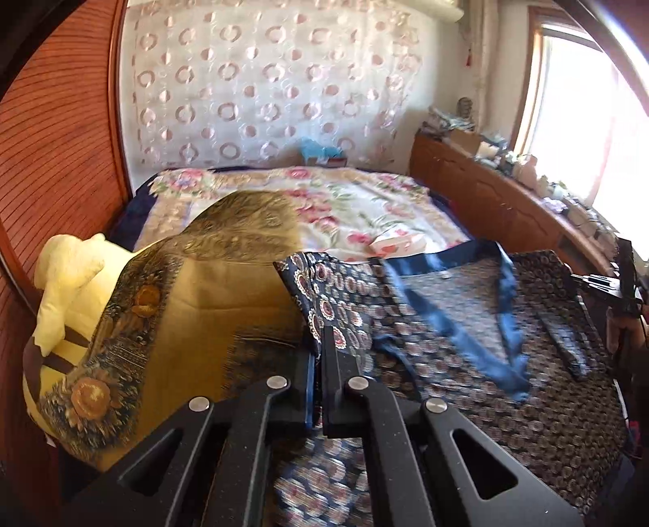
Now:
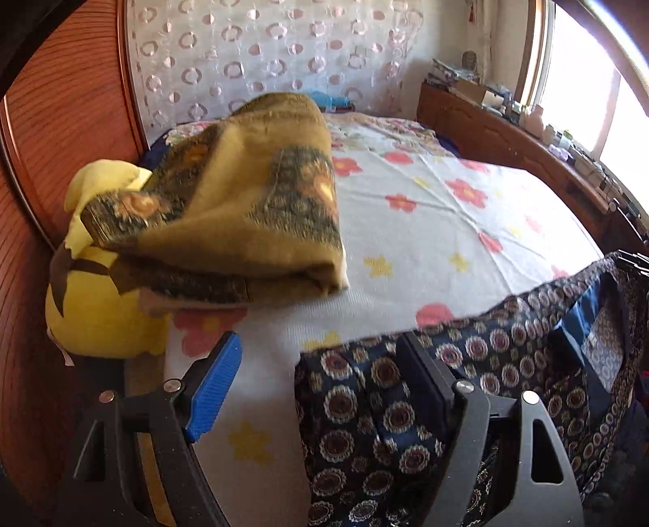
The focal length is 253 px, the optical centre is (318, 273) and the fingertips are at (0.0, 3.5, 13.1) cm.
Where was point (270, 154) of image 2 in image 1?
[225, 338]
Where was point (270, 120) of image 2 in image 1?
[234, 254]
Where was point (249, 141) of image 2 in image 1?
[205, 298]
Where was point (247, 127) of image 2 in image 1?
[205, 267]
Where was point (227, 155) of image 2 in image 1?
[178, 323]
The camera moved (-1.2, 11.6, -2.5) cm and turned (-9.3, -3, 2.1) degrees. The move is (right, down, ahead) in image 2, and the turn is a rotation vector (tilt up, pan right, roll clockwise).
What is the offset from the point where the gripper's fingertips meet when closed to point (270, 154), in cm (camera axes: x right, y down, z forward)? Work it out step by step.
In image 1: (225, 338)
Lens distortion: too large to triangulate
Estimated depth ≈ 18.5 cm
Right of the camera ≈ -3.9 cm
Down from the camera ≈ -9.7 cm
From the fingertips = (right, down, depth) − fingertips = (-3.9, -9.7, 18.5) − (0.0, 3.5, 13.1) = (-3.9, -13.2, 5.4) cm
Is that point where the fingertips would close? no
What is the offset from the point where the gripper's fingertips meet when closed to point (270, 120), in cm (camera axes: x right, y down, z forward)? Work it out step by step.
In image 1: (234, 254)
Lens distortion: too large to triangulate
Estimated depth ≈ 23.3 cm
Right of the camera ≈ -5.2 cm
Down from the camera ≈ -16.6 cm
From the fingertips = (right, down, depth) − fingertips = (-5.2, -16.6, 23.3) − (0.0, 3.5, 13.1) = (-5.2, -20.1, 10.2) cm
Is that point where the fingertips would close? no
